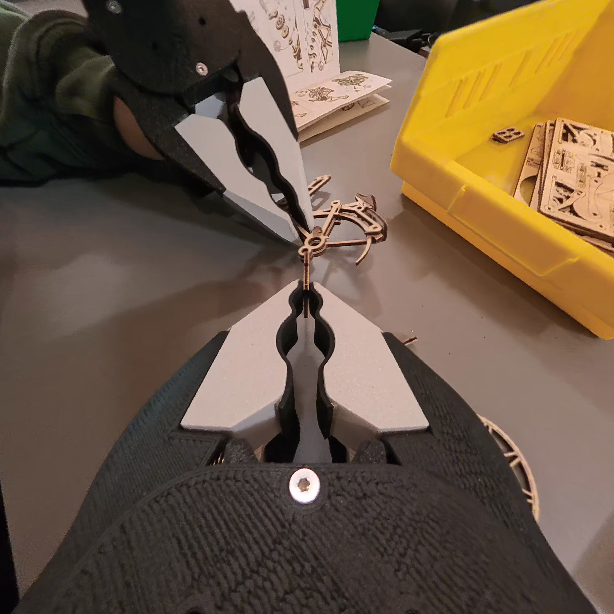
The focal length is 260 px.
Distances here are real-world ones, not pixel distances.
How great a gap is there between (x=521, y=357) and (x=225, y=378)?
0.19 metres

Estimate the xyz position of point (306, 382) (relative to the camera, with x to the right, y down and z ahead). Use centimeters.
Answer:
(0.0, 4.7, 15.9)

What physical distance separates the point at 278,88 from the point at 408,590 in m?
0.22

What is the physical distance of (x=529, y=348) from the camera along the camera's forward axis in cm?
17.4

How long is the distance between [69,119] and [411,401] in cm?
30.1

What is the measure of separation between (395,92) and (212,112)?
0.939ft

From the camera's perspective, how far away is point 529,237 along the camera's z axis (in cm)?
16.0

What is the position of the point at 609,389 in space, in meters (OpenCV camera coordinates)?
(0.190, 0.052, 0.162)

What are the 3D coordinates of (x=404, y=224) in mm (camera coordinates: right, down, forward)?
(85, -72, 225)

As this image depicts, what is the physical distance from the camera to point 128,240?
0.21 m

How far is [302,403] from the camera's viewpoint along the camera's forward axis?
0.15 metres

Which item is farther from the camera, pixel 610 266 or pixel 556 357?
pixel 556 357

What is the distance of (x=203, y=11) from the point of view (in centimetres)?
13.8

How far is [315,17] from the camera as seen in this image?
0.30 metres

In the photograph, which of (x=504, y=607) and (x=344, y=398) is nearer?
(x=504, y=607)

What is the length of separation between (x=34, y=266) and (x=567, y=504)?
36.8cm

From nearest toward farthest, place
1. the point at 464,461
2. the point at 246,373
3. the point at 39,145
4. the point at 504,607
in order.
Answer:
the point at 504,607
the point at 464,461
the point at 246,373
the point at 39,145

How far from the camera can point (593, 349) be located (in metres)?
0.17

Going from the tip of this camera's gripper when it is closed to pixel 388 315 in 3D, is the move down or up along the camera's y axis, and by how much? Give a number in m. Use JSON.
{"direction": "down", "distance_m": 0.020}

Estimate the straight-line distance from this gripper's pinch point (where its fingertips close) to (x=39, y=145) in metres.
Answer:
0.26

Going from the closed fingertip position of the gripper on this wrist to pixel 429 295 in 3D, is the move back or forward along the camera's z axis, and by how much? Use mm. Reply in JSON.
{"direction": "forward", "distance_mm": 38}

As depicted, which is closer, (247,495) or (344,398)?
(247,495)

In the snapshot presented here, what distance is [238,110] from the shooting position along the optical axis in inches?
6.06

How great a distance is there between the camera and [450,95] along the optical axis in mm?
193

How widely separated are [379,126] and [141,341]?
1.067 feet

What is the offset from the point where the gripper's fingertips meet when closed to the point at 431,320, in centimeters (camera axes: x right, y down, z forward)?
(8.8, 2.3, 2.8)

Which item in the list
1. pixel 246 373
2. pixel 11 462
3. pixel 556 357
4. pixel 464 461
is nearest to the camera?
pixel 464 461
